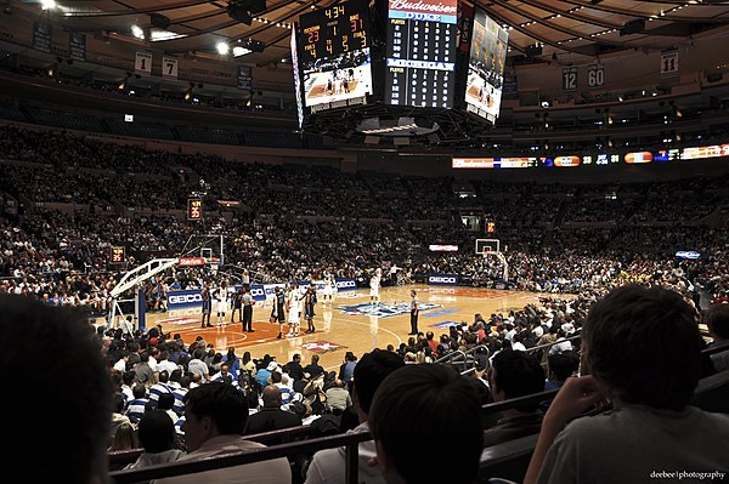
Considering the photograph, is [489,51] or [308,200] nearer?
[489,51]

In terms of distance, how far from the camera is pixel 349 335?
19.8m

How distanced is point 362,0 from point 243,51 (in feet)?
72.1

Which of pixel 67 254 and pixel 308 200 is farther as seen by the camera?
pixel 308 200

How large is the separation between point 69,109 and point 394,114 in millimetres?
33085

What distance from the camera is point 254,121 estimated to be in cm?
4381

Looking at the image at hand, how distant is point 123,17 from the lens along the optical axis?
89.7ft

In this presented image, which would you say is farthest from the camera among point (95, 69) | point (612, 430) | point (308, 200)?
point (308, 200)

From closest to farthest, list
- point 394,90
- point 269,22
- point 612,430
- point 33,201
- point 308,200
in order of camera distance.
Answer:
point 612,430
point 394,90
point 269,22
point 33,201
point 308,200

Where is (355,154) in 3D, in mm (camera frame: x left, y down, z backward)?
(888, -8529, -50844)

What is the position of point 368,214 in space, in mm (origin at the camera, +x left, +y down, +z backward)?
(-381, -2505, -46750)

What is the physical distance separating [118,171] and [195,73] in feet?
30.8

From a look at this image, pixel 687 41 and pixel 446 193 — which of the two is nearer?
pixel 687 41

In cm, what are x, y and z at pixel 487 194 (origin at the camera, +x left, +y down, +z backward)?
(-1242, -477, -5250)

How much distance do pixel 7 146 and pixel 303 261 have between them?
19835 mm

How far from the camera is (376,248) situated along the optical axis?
42.3m

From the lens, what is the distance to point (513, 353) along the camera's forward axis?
3789mm

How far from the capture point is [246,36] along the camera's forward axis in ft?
87.4

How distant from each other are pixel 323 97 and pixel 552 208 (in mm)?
38866

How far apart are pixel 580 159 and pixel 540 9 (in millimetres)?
26320

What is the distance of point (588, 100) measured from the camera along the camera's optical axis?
144 ft

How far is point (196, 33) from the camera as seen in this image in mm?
24281

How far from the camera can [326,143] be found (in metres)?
49.0
